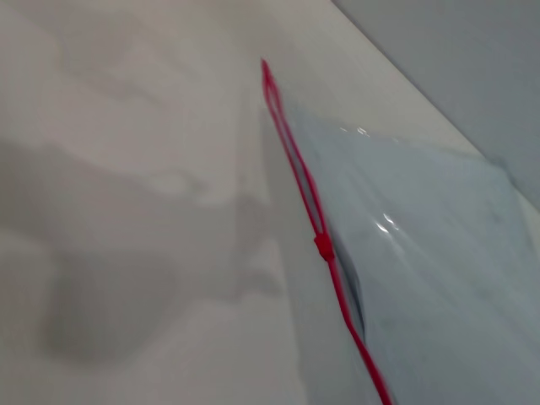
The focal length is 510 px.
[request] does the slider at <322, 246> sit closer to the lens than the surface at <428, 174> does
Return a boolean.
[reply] True
